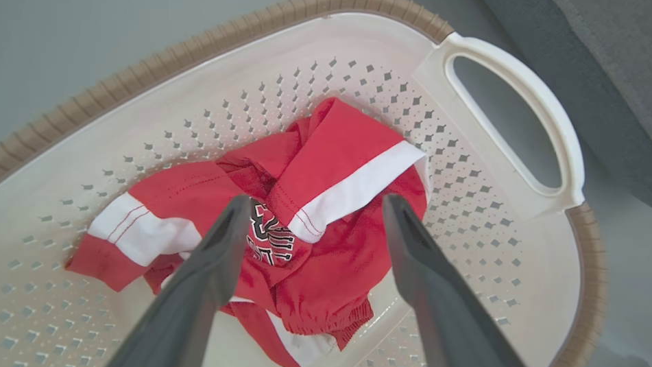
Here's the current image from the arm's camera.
(1) What's the z-distance of the spot at (x=644, y=282) from the camera, in m? Leave out the unit.
Solution: 0.388
(2) Estimate the distance between the camera and the basket @ (x=315, y=3). (in m) Leave out the unit.
Solution: 0.186
(3) the spot at (x=312, y=203) vs the spot at (x=527, y=140), which is further away
Solution: spot at (x=527, y=140)
(4) The spot at (x=252, y=287) or the spot at (x=65, y=184): which one is nearer the camera?
Solution: spot at (x=65, y=184)
(5) I want to know how far the spot at (x=42, y=365) is from the camera. (in m) Leave out the unit.
Solution: 0.157
(6) I want to know how far the spot at (x=40, y=279) is from the camera. (in m) Leave out the unit.
Solution: 0.178
